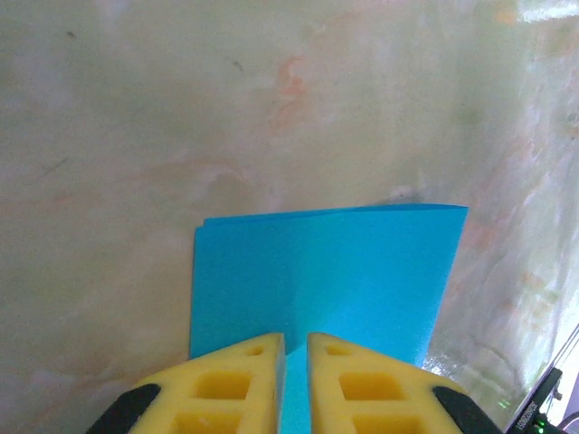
Q1. Camera-wise, the spot at pixel <435, 363> or the spot at pixel <354, 395>, which is closer? Answer in a sentence.
A1. The spot at pixel <354, 395> is the nearer one.

Q2. distance camera the spot at pixel <549, 132>
(in millimeters) A rough figure will do. Tell me briefly.
A2. Roughly 186 millimetres from the viewpoint.

Q3. How far is the spot at pixel <432, 165> from me, looking through this camera in millimeters? A rough figure will do. Answer in a sentence.
A3. Its depth is about 119 millimetres.

